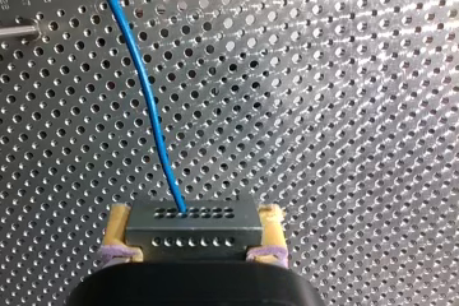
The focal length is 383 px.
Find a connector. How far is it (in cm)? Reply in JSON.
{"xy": [192, 221], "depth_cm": 11.4}
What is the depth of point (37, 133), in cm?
39.3
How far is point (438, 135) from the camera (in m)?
0.388
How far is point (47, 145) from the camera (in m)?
0.398
